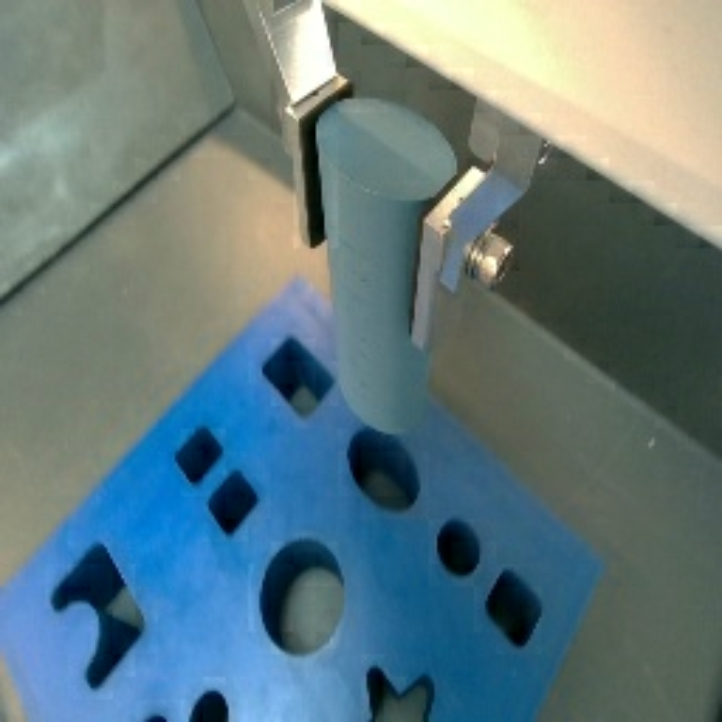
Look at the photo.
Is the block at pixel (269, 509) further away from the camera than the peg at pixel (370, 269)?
yes
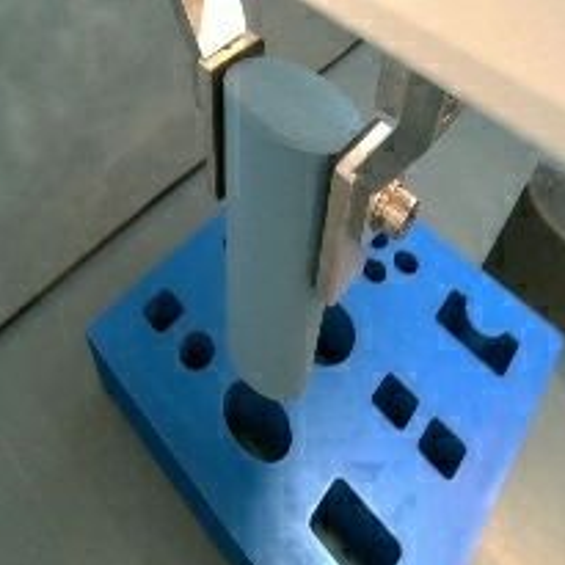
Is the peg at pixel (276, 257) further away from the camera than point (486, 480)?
no
